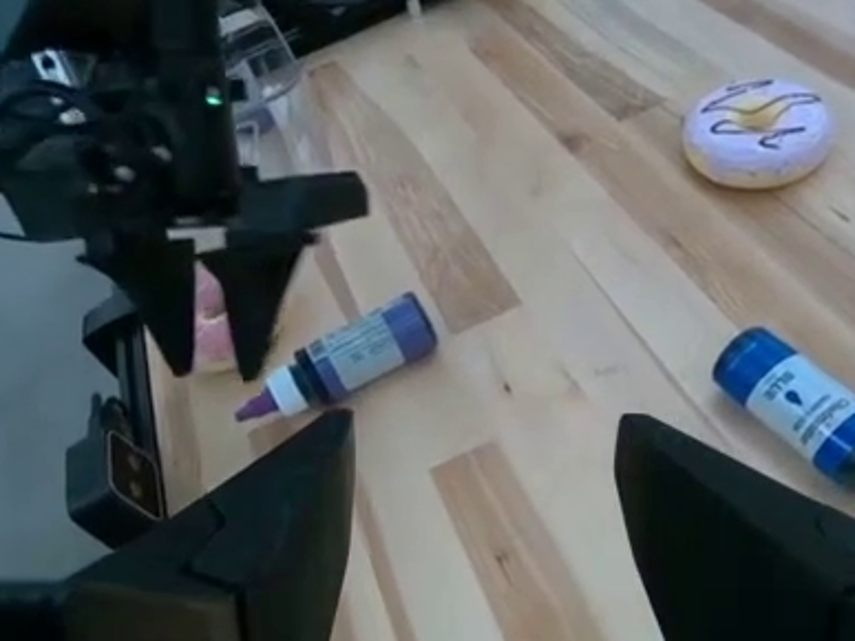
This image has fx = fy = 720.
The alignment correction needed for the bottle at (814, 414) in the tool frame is 15.6cm right and 8.7cm down.
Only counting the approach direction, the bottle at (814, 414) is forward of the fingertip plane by 17.3cm.
